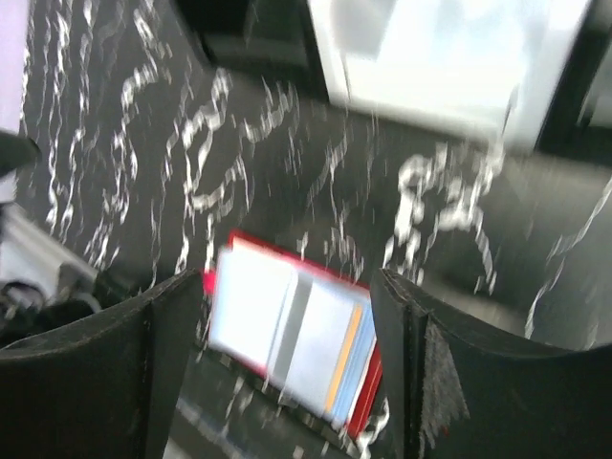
Work out how far the surface at (123, 336) is from the camera's viewpoint. Roughly is fine. Tell me briefly. Looks like 0.08 m.
The surface at (123, 235) or the surface at (562, 50), farther from camera? Tell me briefly. I think the surface at (123, 235).
Which is closer to where the photo was taken from, the surface at (428, 62) or the surface at (442, 431)? Tell me briefly. The surface at (442, 431), by the look of it.
Is distance camera to the surface at (126, 334) smaller than 0.2 m? Return a boolean. true
From where this photo was taken, how far away is the surface at (131, 437)? Roughly is fine. Tell me briefly. The depth is 0.08 m.
Can you estimate how far the surface at (442, 431) is from the surface at (428, 62)? Roughly is fine. Tell me briefly. About 0.19 m apart.
